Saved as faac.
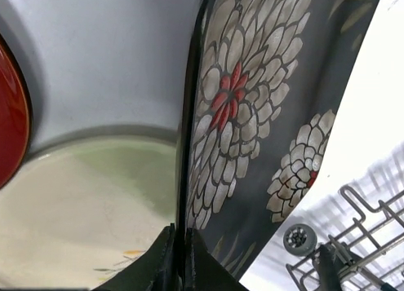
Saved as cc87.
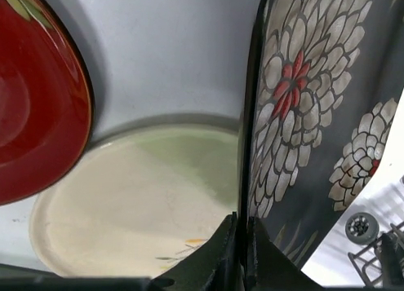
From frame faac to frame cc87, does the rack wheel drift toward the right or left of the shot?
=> right
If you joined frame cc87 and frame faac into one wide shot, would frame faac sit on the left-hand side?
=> no
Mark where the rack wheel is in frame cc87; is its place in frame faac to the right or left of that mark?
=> left
